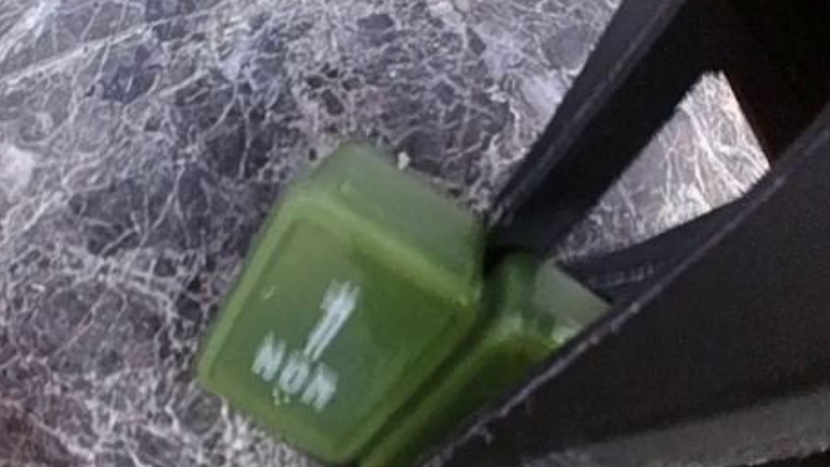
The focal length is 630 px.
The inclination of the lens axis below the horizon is 66°.
